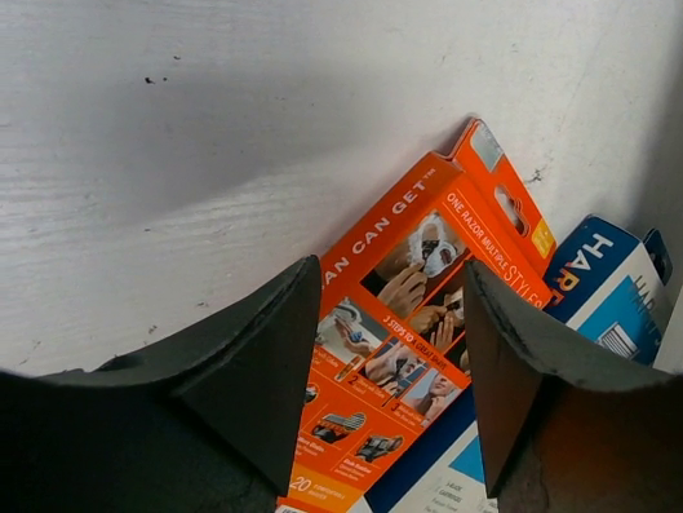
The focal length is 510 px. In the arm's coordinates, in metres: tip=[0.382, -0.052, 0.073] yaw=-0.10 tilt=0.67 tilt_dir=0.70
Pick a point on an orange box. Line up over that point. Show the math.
Orange box: pixel (391, 365)
Where the gripper would land: (325, 198)
Error right in the image ≈ 0.016 m
Error up in the image ≈ -0.072 m
Image right, in the arm's axes = (cos(yaw), sin(yaw)) = (cos(-0.10), sin(-0.10)) = (0.995, -0.100)
Image up, in the arm's axes = (-sin(yaw), cos(yaw)) = (0.100, 0.995)
Move = error right · image right + error up · image up = 0.016 · (0.995, -0.100) + (-0.072) · (0.100, 0.995) = (0.009, -0.073) m
New position = tip + move = (0.382, -0.052) + (0.009, -0.073) = (0.391, -0.125) m
Length of the move = √(0.009² + (-0.073)²) = 0.074 m
Lined up before the move (within 0.02 m)? 0.074 ≥ 0.02, so no
